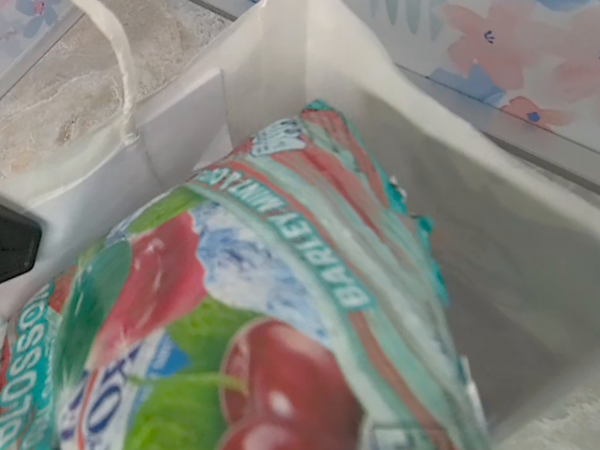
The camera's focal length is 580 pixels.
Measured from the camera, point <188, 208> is 11.5 cm away.
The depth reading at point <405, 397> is 8.6 cm.
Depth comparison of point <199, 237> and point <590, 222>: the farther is point <590, 222>.
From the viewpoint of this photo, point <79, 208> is 16.4 cm away.
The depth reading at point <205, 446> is 7.3 cm.
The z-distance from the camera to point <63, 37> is 53.9 cm.
